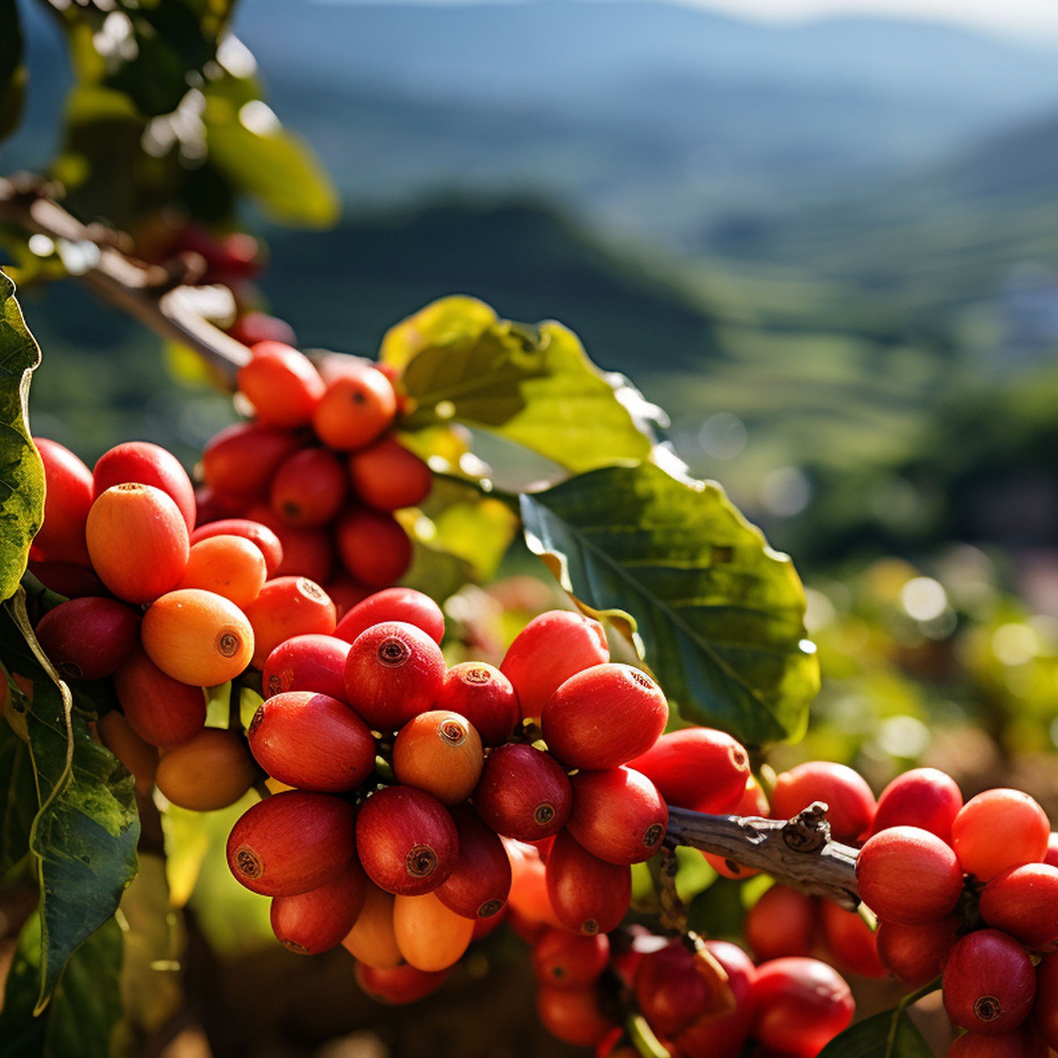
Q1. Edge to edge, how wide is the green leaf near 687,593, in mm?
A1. 23 millimetres

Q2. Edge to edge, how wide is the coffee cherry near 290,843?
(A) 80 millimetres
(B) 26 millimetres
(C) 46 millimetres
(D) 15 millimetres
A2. D

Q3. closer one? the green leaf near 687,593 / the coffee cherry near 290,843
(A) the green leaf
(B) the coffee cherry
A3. B

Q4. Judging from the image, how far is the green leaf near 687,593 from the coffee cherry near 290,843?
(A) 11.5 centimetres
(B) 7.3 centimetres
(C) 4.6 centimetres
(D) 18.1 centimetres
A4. B

